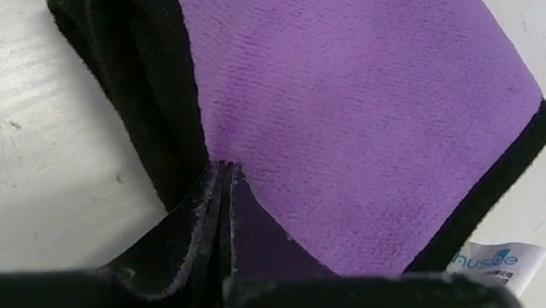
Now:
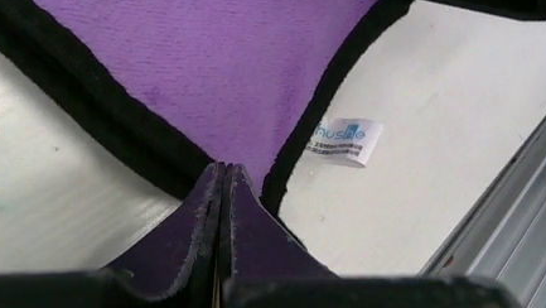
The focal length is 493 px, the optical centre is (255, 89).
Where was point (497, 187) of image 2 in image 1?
out of view
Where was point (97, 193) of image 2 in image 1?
hidden
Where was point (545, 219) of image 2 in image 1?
out of view
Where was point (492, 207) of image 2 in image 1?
out of view
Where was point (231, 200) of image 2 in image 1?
on the gripper
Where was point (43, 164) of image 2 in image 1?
hidden
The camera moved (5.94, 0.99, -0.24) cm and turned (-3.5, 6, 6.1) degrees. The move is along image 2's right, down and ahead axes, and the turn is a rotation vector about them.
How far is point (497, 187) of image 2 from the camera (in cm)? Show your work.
In image 1: out of view, so can't triangulate
Depth ≈ 28.7 cm
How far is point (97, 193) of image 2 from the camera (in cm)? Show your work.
In image 1: hidden, so can't triangulate
Depth ≈ 17.3 cm
